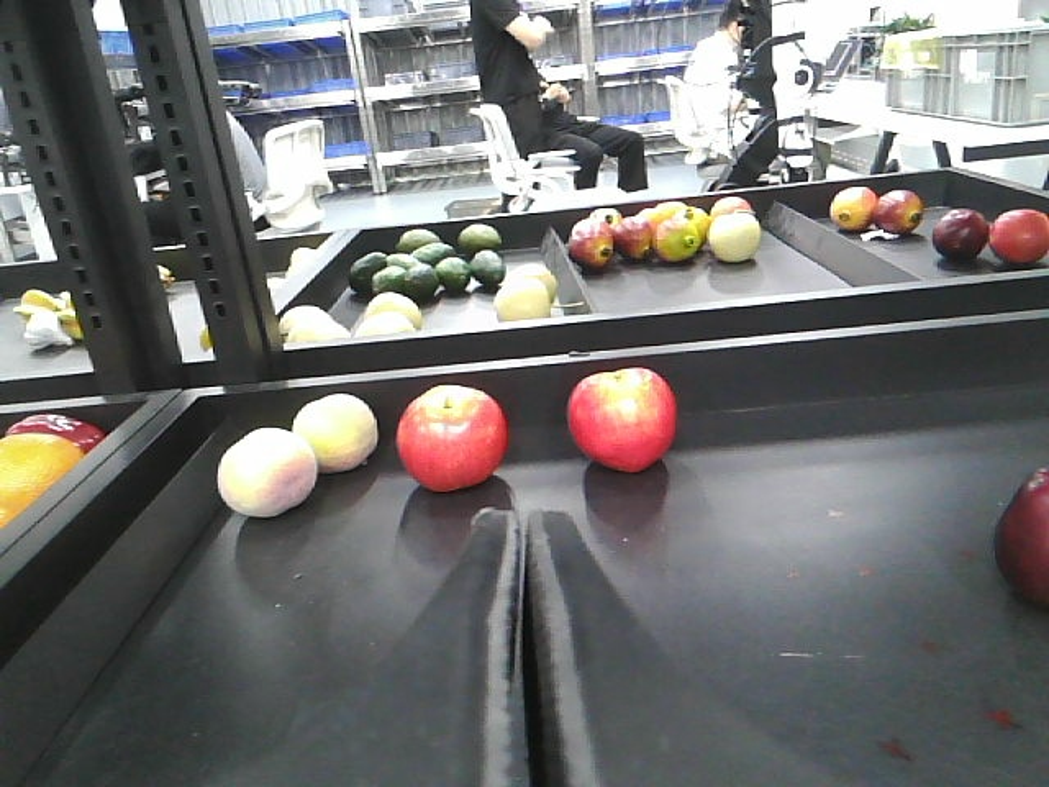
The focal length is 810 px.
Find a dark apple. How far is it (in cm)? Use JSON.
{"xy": [625, 409], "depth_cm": 69.0}
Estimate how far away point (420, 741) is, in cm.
6.3
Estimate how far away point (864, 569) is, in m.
0.557
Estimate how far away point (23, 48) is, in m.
0.748
